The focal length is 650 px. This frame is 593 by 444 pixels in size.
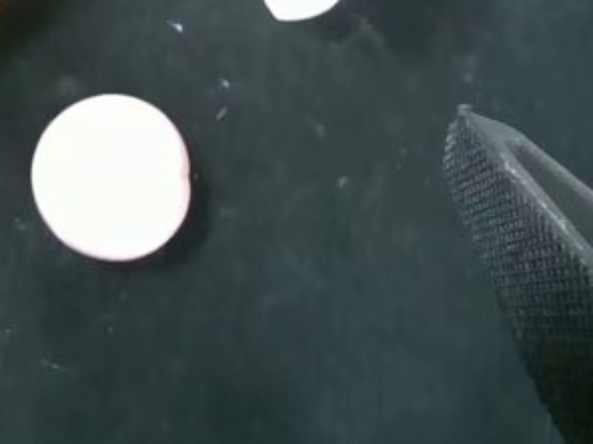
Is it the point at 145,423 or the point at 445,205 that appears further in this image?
the point at 445,205

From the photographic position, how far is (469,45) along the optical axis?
356mm

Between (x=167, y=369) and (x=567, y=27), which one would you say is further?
(x=567, y=27)

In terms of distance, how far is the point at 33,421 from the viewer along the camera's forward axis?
0.25m

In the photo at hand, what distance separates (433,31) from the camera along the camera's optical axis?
35.2 centimetres

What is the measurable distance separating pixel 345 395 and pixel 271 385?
0.03m

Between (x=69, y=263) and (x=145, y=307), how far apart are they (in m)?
0.04

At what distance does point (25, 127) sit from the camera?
0.28 metres

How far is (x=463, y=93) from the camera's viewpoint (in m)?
0.35

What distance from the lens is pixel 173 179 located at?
256 mm

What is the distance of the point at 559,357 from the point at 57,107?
0.805ft

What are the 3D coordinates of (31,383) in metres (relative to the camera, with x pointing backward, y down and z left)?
(-0.256, 0.067, 0.108)

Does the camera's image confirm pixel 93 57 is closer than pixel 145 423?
No

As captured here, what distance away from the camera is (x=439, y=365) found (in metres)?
0.31

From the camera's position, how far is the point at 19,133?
277mm

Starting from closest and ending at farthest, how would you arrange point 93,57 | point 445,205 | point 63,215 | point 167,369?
point 63,215 → point 167,369 → point 93,57 → point 445,205

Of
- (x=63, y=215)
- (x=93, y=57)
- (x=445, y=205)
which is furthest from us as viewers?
(x=445, y=205)

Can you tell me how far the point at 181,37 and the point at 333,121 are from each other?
0.09 metres

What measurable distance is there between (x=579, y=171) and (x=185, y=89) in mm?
201

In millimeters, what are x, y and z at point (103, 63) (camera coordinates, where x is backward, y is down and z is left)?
(-295, -76, 92)

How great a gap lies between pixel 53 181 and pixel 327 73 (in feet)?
0.49

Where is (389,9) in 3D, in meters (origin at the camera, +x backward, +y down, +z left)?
(-0.348, -0.112, -0.047)

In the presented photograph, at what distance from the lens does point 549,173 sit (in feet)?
0.35
